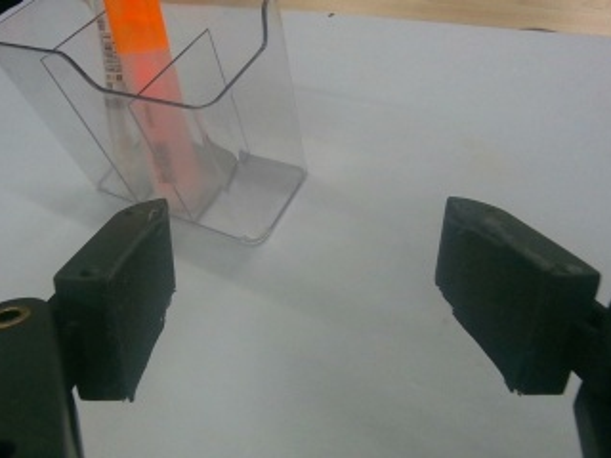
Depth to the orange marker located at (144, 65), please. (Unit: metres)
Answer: 0.187m.
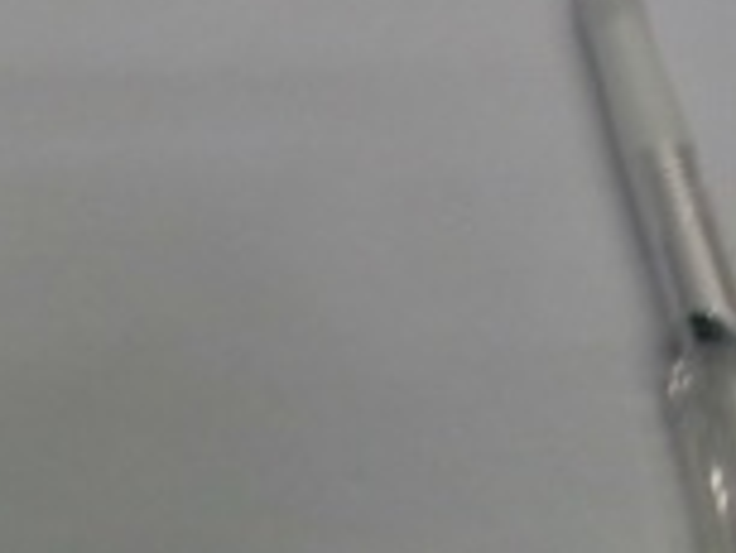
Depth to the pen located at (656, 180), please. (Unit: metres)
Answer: 0.190m.
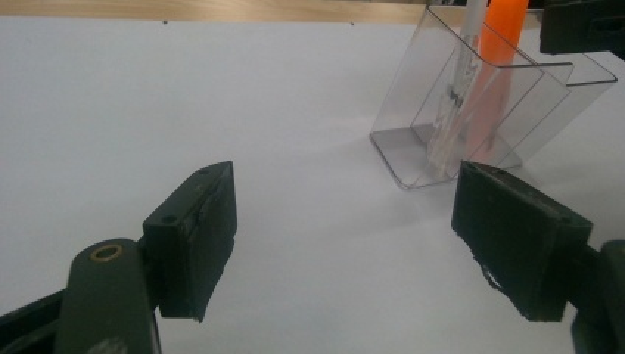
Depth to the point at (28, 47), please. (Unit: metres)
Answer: 0.246m.
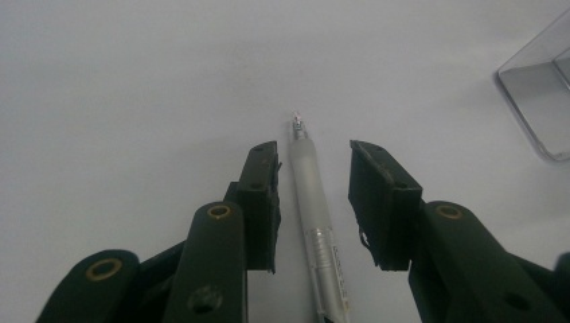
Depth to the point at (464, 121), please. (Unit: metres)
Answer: 0.153m.
